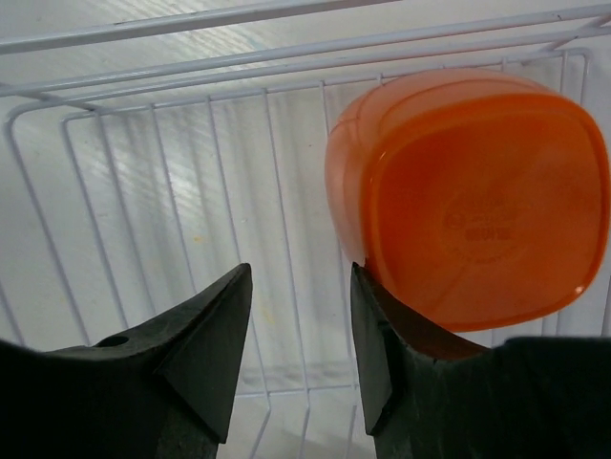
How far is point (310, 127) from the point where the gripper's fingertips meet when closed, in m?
0.100

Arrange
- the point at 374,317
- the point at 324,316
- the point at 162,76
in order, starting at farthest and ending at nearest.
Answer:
1. the point at 324,316
2. the point at 162,76
3. the point at 374,317

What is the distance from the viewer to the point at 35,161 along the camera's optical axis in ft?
0.737

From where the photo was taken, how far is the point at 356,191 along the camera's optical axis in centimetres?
12.8

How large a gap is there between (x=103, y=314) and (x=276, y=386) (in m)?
0.133

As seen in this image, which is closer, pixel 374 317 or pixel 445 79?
pixel 374 317

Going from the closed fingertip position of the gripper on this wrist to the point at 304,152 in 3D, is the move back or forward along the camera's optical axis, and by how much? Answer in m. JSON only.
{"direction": "forward", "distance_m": 0.071}

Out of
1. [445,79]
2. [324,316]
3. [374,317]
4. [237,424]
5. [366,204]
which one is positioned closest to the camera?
[374,317]

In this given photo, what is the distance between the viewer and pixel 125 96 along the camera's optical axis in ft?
0.693

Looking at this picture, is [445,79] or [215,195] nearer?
[445,79]

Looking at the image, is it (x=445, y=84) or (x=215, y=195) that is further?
(x=215, y=195)

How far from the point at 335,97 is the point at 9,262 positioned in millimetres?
239

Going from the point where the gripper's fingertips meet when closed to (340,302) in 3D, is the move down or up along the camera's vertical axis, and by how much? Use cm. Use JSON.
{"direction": "down", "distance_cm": 3.2}

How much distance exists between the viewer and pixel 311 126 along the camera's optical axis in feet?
0.706

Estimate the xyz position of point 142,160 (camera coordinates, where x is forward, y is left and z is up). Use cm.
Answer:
(22.3, 10.2, 4.0)

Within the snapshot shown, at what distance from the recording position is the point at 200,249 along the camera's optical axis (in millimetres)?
242

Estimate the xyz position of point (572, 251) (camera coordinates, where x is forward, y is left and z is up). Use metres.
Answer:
(0.125, -0.087, -0.008)

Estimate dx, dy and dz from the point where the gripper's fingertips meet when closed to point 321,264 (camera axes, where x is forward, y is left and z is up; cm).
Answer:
(9.4, -1.1, -0.5)

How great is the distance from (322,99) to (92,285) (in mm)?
195

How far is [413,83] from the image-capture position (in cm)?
16.2

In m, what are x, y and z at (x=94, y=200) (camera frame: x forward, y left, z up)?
(0.232, 0.136, 0.017)

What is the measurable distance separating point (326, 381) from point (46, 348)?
0.677 ft

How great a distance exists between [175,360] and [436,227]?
0.297 feet

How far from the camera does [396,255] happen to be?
130 mm

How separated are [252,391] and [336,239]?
13.7 cm

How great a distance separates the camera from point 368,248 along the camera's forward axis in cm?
12.9

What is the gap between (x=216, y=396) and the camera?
0.104 meters
